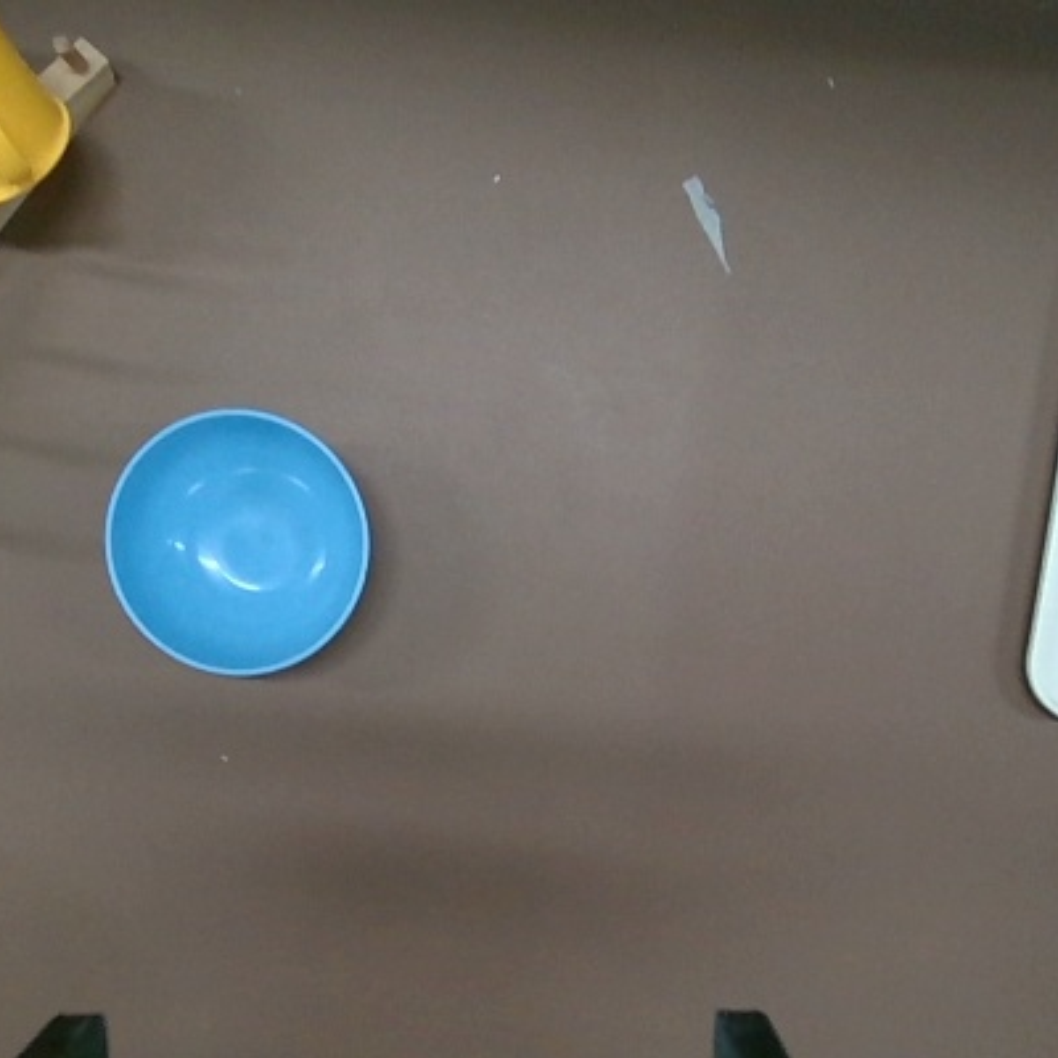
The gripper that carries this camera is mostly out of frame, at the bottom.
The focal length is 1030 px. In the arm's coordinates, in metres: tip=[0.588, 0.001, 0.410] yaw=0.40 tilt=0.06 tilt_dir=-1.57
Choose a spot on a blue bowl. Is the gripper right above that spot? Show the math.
Blue bowl: pixel (239, 530)
Spot straight below the gripper: (478, 652)
Error right in the image ≈ -0.127 m
Error up in the image ≈ 0.072 m
Image right, in the arm's axes = (cos(yaw), sin(yaw)) = (cos(0.40), sin(0.40)) = (0.921, 0.389)
Image up, in the arm's axes = (-sin(yaw), cos(yaw)) = (-0.389, 0.921)
Move = error right × image right + error up × image up = -0.127 × (0.921, 0.389) + 0.072 × (-0.389, 0.921) = (-0.145, 0.017) m
Target = tip + move = (0.588, 0.001) + (-0.145, 0.017) = (0.443, 0.018) m
Distance to move = √((-0.145)² + 0.017²) = 0.146 m
Lined up (within 0.02 m)? 0.146 ≥ 0.02, so no
